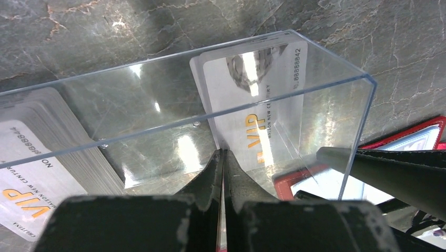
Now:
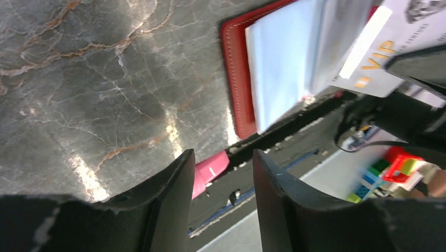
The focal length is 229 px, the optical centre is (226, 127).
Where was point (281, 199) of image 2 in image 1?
on the gripper
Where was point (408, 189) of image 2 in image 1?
out of view
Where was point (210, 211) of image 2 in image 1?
out of view
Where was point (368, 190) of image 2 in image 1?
out of view
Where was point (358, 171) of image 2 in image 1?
out of view
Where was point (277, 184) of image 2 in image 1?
on the gripper
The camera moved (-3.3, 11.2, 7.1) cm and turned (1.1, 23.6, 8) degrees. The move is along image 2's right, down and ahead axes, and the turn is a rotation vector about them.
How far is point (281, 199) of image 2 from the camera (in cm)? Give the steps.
Match in image 1: it moves with the camera, so can't triangulate
Depth by eye ≈ 7.4 cm
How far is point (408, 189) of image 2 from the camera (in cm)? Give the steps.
Match in image 1: out of view, so can't triangulate
Depth by eye ≈ 116.6 cm
